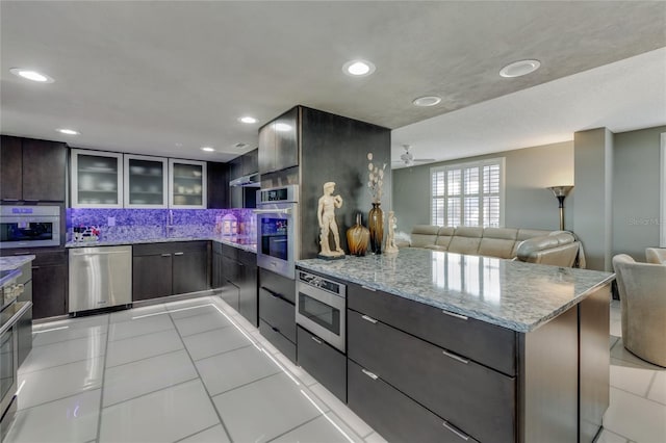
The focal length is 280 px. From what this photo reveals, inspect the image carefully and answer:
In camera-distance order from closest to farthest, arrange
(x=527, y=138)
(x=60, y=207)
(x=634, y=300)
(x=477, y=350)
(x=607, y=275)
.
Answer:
1. (x=477, y=350)
2. (x=607, y=275)
3. (x=634, y=300)
4. (x=60, y=207)
5. (x=527, y=138)

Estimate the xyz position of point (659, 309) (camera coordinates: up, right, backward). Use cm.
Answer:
(-76, 284, -246)

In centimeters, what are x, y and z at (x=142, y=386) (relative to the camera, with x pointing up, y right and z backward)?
(-129, -149, -221)

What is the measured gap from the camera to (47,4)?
1.28 m

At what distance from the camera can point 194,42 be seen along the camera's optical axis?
1560mm

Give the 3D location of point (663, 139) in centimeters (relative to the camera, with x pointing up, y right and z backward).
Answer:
(119, 482, -413)

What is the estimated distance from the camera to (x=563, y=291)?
142cm

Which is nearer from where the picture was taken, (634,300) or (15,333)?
(15,333)

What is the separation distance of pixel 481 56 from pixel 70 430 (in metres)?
3.41

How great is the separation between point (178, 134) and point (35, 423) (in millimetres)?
2826

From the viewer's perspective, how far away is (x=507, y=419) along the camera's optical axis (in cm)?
107

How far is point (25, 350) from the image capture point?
2.53m

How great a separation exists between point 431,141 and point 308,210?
3429 millimetres

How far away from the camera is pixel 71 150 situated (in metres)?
3.99

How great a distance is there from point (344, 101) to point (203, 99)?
118 cm

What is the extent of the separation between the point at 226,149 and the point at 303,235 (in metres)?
2.40

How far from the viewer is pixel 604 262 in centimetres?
411

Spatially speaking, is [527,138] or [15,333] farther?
[527,138]

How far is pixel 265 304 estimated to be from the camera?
9.61ft

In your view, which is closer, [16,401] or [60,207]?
[16,401]

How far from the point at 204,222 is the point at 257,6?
4.63 meters

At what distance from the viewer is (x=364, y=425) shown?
1.79 meters

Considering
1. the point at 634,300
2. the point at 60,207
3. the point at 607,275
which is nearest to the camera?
the point at 607,275
